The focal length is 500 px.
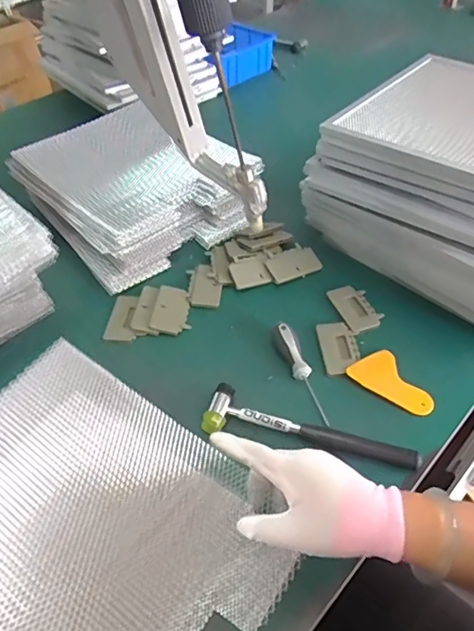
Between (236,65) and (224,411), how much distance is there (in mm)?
993

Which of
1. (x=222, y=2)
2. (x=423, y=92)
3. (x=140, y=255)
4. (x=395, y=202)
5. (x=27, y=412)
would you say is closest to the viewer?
(x=222, y=2)

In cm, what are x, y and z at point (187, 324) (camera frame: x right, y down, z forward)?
(-7.0, 1.2, 71.1)

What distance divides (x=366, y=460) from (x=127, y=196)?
0.481 m

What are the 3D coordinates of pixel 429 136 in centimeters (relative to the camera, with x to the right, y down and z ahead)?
(35.5, -33.0, 92.9)

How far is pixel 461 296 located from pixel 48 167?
0.646 meters

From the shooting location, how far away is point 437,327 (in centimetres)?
72.8

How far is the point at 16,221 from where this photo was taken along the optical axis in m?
0.524

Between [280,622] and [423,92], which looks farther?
[423,92]

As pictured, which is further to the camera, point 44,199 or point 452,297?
point 44,199

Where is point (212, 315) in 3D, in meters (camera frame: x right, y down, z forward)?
(-0.035, 0.001, 0.723)

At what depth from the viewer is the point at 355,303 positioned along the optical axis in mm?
724

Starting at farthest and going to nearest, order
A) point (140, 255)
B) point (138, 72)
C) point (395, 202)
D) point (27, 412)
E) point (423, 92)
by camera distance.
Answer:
1. point (423, 92)
2. point (140, 255)
3. point (395, 202)
4. point (27, 412)
5. point (138, 72)

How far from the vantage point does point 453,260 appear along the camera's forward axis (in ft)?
2.015

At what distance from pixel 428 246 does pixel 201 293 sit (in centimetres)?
31.8

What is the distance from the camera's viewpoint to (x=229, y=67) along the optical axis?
1258 millimetres

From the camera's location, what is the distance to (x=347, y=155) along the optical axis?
2.086ft

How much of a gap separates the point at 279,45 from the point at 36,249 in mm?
1157

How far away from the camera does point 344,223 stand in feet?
2.368

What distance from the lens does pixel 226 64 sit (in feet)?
4.091

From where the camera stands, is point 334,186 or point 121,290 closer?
point 334,186

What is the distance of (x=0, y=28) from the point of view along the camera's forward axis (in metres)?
2.260

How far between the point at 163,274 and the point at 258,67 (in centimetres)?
77.8
